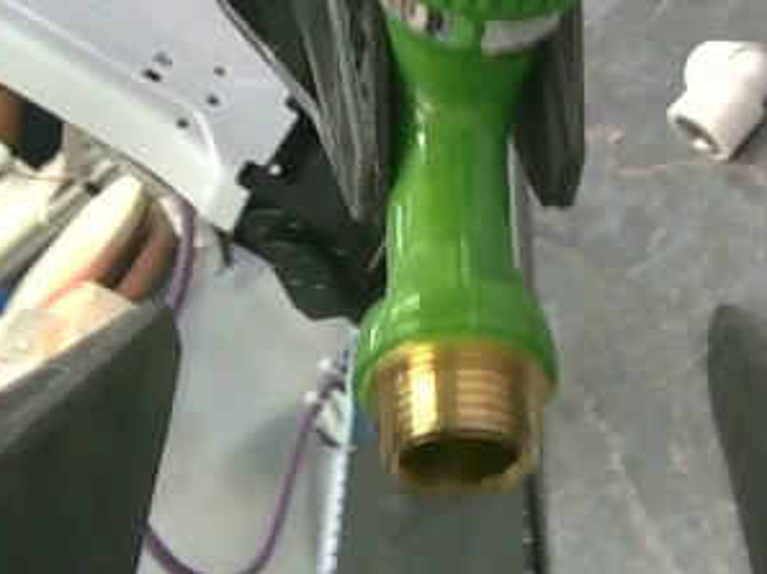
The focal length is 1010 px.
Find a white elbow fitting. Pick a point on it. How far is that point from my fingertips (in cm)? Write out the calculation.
Where the fingertips would meet: at (443, 328), depth ≈ 14.9 cm
White elbow fitting: at (714, 114), depth ≈ 48.6 cm
Forward = object depth - fingertip depth = 48.6 - 14.9 = 33.7 cm
Right of the fingertips ≈ 12.6 cm
Down from the fingertips ≈ -5.6 cm
Total distance = sqrt(forward^2 + right^2 + down^2) = sqrt(33.7^2 + 12.6^2 + (-5.6)^2) = 36.4 cm
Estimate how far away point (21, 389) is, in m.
0.111
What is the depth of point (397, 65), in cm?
15.1
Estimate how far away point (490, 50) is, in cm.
14.2
